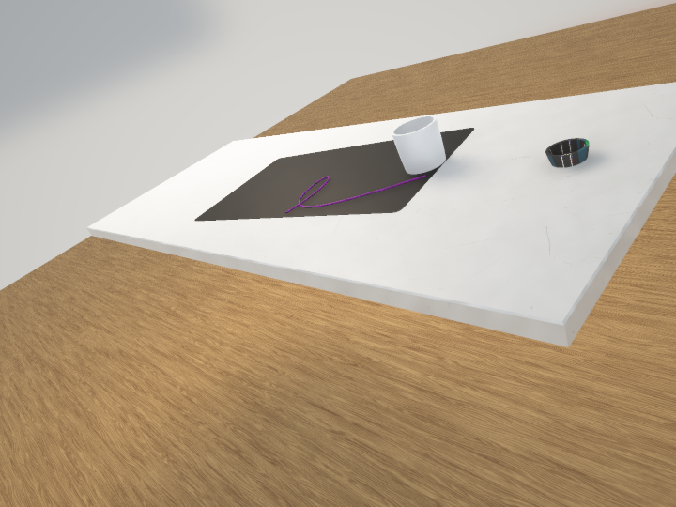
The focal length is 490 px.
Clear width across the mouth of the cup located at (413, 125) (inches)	2.7 in
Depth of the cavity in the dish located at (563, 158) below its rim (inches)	0.6 in
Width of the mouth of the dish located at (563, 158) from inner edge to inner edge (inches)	1.8 in
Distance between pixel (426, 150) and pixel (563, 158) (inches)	8.5 in
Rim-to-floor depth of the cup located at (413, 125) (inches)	2.6 in
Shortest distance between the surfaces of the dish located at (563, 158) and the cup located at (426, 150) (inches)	7.0 in
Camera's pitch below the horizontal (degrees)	26 degrees
